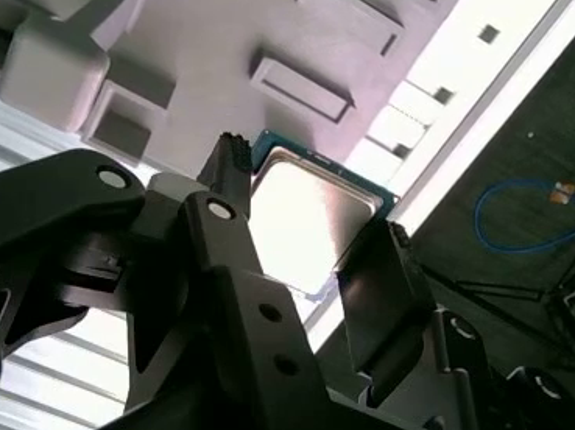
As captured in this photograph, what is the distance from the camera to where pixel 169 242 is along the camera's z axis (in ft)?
0.36

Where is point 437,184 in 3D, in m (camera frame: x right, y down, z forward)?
(0.093, -0.018, 0.390)

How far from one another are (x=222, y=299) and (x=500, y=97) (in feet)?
1.03

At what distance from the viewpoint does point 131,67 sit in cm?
33.7

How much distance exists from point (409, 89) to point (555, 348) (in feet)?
4.20

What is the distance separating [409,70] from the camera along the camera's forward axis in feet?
1.13

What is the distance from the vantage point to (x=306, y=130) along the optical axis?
1.183 ft

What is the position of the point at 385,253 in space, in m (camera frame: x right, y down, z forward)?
(0.024, 0.009, 0.152)

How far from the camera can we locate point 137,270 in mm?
109

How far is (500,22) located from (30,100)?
25.2 centimetres

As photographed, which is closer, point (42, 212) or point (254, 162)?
point (42, 212)

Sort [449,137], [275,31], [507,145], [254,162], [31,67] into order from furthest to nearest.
[507,145] → [449,137] → [275,31] → [31,67] → [254,162]

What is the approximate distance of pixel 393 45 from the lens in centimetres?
32.6

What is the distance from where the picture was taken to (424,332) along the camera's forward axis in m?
0.12

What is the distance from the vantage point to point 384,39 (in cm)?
32.8

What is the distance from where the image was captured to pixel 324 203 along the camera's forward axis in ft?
0.52

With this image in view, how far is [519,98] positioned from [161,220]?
30.3cm

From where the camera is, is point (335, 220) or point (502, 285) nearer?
point (335, 220)

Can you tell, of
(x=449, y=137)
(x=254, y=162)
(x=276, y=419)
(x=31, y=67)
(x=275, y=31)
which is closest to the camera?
(x=276, y=419)

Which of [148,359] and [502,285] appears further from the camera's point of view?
[502,285]

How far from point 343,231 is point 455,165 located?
24.1cm

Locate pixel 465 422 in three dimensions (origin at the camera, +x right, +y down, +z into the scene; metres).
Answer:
(0.026, 0.031, 0.090)

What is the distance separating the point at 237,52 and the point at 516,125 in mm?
1079
